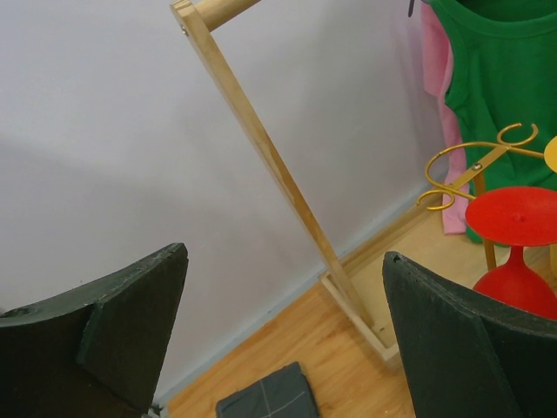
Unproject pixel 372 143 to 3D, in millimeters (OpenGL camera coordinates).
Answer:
(197, 152, -752)

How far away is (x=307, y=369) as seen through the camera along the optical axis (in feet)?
2.066

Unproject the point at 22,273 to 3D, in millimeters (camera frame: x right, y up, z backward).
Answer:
(-436, -103, -558)

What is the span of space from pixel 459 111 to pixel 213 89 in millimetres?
462

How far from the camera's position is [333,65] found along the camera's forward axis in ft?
2.132

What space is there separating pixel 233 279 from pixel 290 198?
34.5cm

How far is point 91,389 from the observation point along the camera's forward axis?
3.13 inches

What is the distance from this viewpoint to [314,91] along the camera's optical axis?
25.69 inches

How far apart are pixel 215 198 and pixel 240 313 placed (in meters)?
0.287

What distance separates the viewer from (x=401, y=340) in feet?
0.404

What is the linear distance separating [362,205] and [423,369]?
0.719m

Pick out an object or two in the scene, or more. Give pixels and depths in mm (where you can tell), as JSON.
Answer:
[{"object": "rack", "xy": [474, 165], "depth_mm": 333}, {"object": "red glass", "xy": [513, 218]}]

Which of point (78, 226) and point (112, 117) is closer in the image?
point (112, 117)

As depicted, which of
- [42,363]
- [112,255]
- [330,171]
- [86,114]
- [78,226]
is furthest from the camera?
[330,171]

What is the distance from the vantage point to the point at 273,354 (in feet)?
2.266

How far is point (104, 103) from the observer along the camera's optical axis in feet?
1.705

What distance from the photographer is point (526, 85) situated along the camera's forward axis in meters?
0.541
